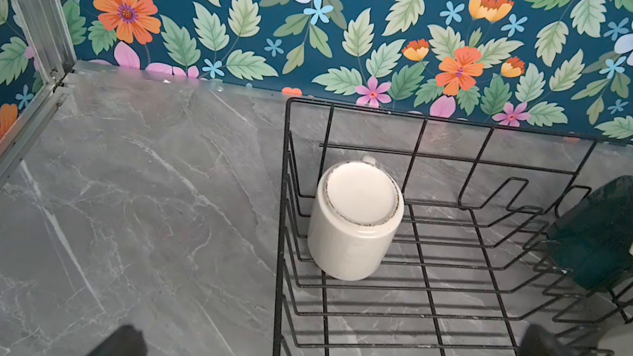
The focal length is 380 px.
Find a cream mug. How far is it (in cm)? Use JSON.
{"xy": [356, 214], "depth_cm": 33.6}
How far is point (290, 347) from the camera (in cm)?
34.8
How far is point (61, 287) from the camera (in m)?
0.35
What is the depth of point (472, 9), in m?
0.53
